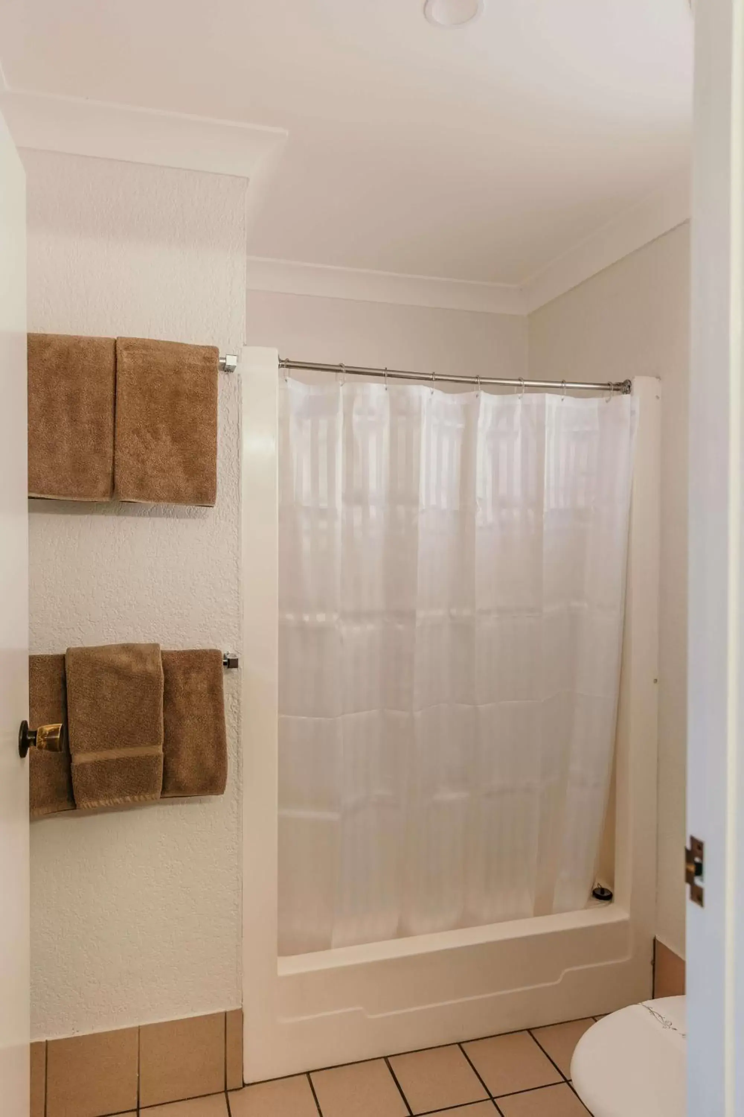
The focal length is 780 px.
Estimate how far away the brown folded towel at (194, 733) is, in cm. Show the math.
Opposite edges: (195, 649), (194, 797)
Real span ≈ 33.5 cm
Apparent span = √((195 - 194)² + (797 - 649)²) = 148 px
Depth = focal length × real span / apparent span = 780 × 33.5 / 148 = 176.6 cm
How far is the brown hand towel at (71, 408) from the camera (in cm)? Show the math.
Opposite edges: (71, 335), (71, 501)
Real span ≈ 35.1 cm
Apparent span = 501 - 335 = 166 px
Depth = focal length × real span / apparent span = 780 × 35.1 / 166 = 164.9 cm
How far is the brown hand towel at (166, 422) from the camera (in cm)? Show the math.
Opposite edges: (167, 341), (164, 504)
Real span ≈ 35.9 cm
Apparent span = √((167 - 164)² + (504 - 341)²) = 163 px
Depth = focal length × real span / apparent span = 780 × 35.9 / 163 = 171.8 cm
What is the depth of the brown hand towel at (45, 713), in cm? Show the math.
Opposite edges: (45, 655), (51, 815)
Real span ≈ 34.4 cm
Apparent span = √((51 - 45)² + (815 - 655)²) = 160 px
Depth = focal length × real span / apparent span = 780 × 34.4 / 160 = 167.7 cm
